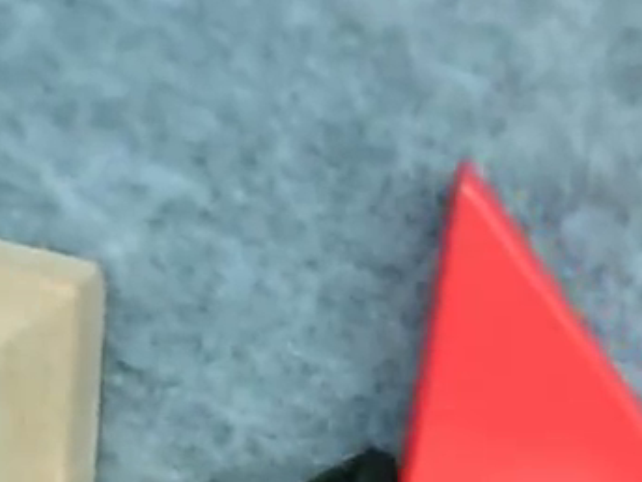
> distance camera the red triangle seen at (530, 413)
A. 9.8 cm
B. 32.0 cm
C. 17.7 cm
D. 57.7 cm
A
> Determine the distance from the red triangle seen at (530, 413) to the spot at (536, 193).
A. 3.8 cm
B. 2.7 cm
B
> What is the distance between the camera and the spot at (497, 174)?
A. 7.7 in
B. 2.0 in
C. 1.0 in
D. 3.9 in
D
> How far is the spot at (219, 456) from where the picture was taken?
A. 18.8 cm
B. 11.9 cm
B
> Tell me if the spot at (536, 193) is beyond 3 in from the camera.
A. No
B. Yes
B
